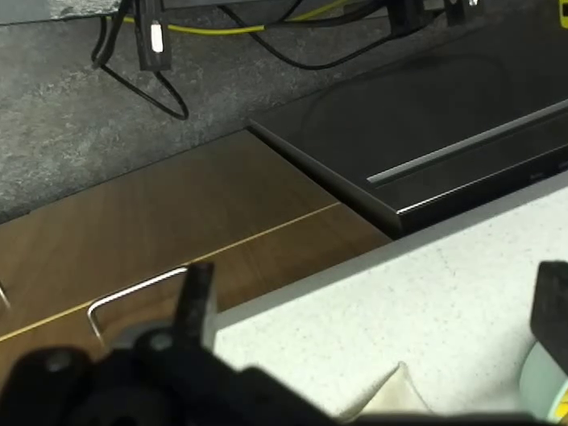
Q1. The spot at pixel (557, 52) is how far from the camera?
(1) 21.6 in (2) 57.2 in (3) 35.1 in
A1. 3

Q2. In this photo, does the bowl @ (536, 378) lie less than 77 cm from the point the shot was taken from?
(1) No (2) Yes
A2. 2

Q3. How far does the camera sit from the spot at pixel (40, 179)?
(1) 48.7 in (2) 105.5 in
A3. 1

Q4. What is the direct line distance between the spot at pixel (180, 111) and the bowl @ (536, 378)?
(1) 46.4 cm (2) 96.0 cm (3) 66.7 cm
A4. 2

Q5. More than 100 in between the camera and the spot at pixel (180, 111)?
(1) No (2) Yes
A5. 1

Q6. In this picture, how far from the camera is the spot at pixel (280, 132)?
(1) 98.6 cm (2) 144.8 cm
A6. 1

